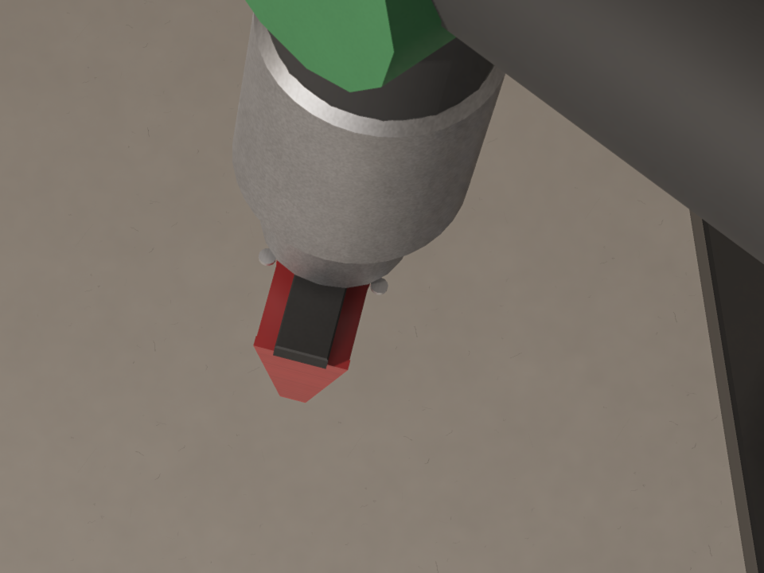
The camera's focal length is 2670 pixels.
Input: Estimate depth: the spot at pixel column 715, row 212. I need it in cm. A rough figure will do.
Output: That's 52 centimetres.
Input: The spot at pixel column 422, row 129 nearer to the lens than the spot at pixel column 460, row 212? (Y/N)
Output: Y
Input: What is the depth value of the spot at pixel column 472, row 344 in cm? A rough figure will do.
Output: It's 221 centimetres away.
Input: please estimate depth for the spot at pixel column 722, row 464
I need it in cm. A rough figure will do.
Output: 215 centimetres or so.
Input: What depth would a depth sensor at the camera report for the spot at pixel column 148, row 332 in cm? A rough figure will do.
Output: 221 centimetres.
